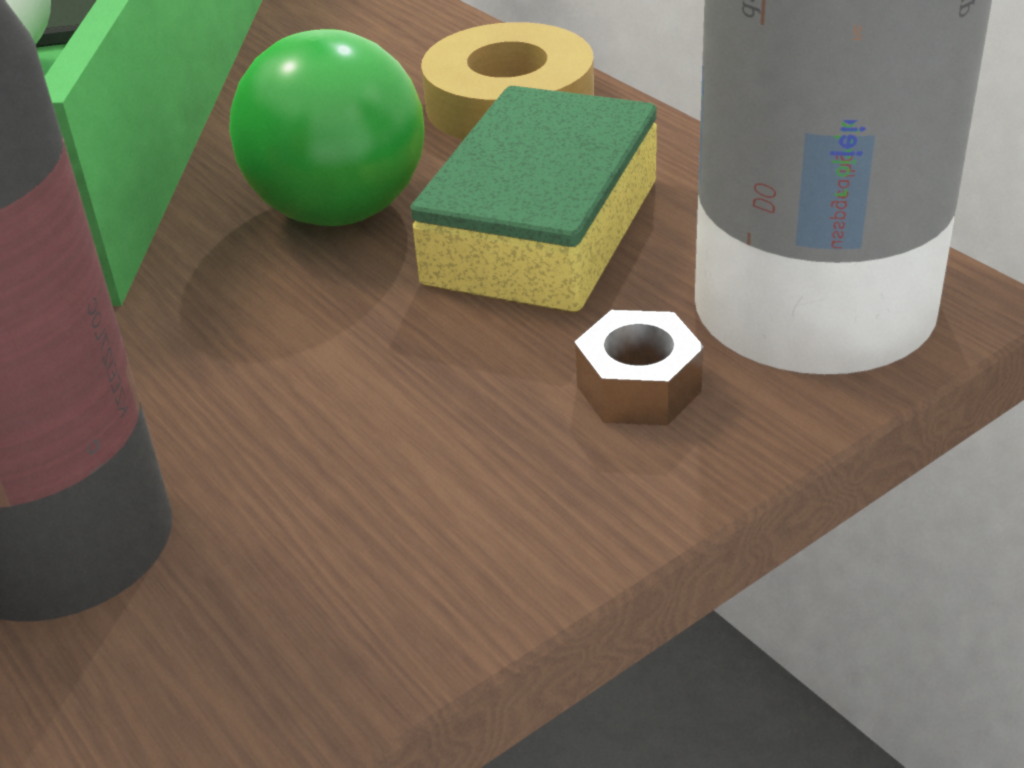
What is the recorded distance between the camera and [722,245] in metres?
0.404

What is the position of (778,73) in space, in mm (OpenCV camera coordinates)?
(69, -80, 356)

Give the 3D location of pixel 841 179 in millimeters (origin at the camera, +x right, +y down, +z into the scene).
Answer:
(88, -55, 368)

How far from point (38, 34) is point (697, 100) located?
0.624 m

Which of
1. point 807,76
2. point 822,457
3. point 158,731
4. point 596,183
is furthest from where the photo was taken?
point 596,183

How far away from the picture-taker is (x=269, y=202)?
0.469 metres

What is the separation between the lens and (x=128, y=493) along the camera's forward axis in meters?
0.347

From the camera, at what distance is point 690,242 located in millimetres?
469

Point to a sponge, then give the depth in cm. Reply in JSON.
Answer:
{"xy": [536, 197], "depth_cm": 43.7}

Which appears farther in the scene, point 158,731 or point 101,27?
point 101,27

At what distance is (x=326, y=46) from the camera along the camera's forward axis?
17.80 inches

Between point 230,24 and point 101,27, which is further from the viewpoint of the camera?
point 230,24

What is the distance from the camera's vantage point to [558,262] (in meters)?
0.429

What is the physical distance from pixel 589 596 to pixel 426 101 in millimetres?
263

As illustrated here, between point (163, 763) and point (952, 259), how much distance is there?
293 millimetres

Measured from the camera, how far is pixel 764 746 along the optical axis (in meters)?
1.282

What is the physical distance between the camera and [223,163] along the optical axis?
53.0 centimetres

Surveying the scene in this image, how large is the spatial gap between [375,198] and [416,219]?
0.103 ft
